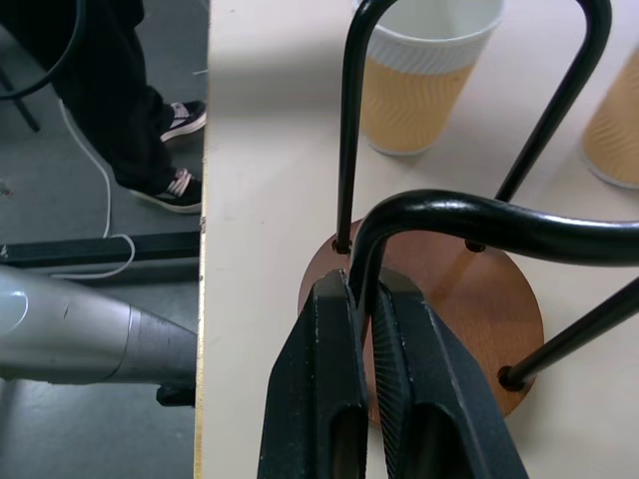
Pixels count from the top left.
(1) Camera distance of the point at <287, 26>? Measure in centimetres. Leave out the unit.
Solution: 32
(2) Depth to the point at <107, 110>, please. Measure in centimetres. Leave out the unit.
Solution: 84
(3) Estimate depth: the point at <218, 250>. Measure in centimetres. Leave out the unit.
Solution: 22
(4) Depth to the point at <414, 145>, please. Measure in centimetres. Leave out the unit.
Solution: 24
